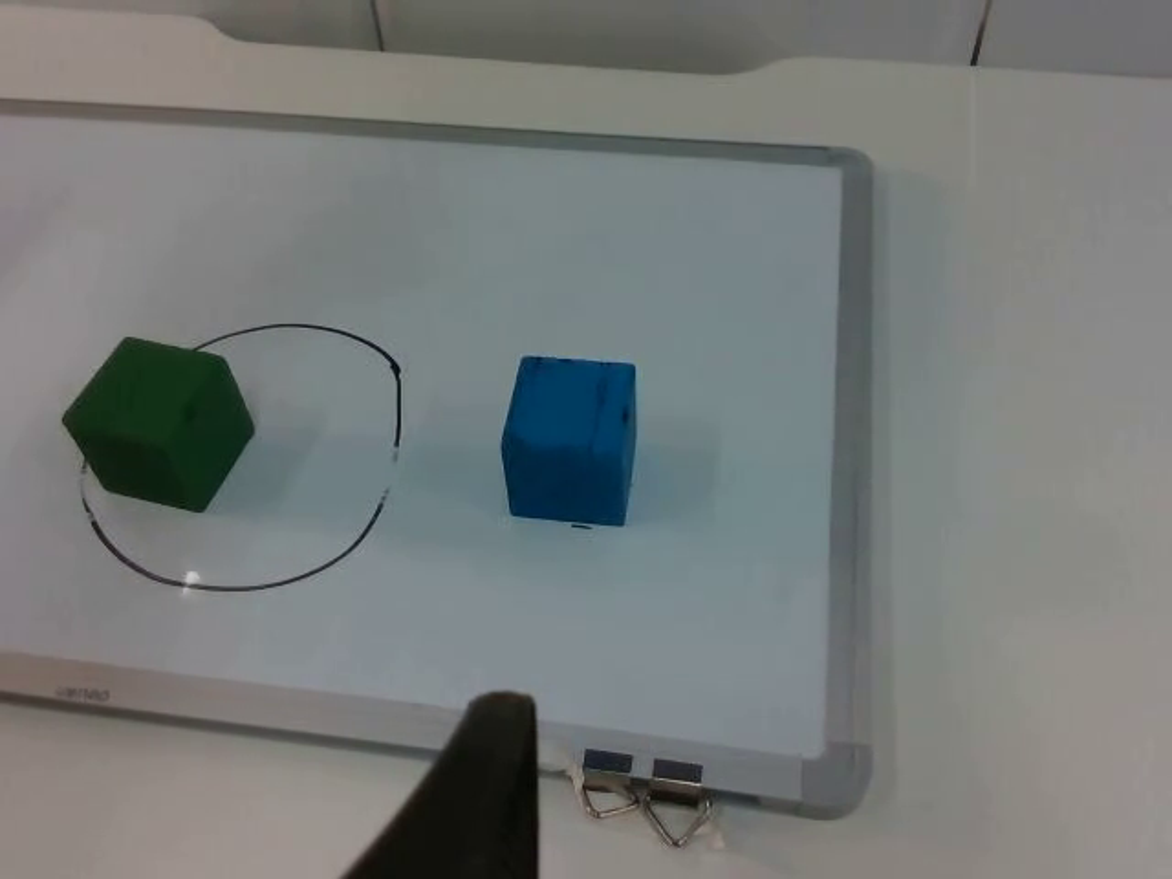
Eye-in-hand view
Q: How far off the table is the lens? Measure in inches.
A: about 14.9 inches
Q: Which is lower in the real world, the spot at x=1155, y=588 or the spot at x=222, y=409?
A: the spot at x=1155, y=588
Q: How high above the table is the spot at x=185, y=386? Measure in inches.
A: about 2.2 inches
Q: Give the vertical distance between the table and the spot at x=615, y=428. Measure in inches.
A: about 2.2 inches
